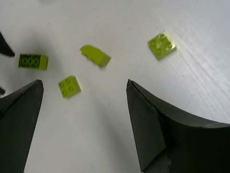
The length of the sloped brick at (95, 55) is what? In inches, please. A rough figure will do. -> I'd guess 2 inches.
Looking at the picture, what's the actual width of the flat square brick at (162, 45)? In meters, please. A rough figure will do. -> Close to 0.03 meters.
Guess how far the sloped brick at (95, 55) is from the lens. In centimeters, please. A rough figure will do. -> I'd say 32 centimeters.
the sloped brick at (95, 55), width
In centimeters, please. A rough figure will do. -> I'd estimate 3 centimeters.
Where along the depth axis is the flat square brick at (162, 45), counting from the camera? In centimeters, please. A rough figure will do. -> 28 centimeters from the camera.
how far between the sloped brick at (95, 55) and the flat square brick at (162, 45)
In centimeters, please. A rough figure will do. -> 11 centimeters
